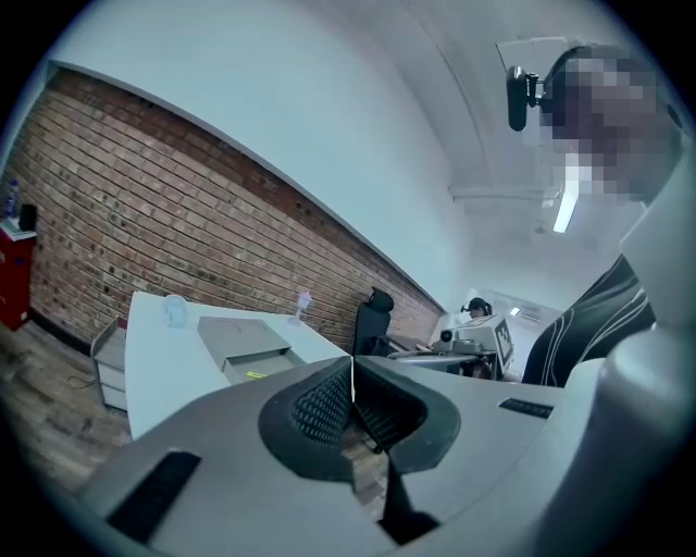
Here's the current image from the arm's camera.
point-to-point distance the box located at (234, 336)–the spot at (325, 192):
83.5 cm
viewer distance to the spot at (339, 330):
136.4 cm
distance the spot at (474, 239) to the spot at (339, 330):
344.0 cm
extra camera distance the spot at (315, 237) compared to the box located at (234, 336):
66.2 cm
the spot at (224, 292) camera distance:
77.2 cm
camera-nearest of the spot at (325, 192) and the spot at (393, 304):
the spot at (325, 192)
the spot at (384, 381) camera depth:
7.5 cm
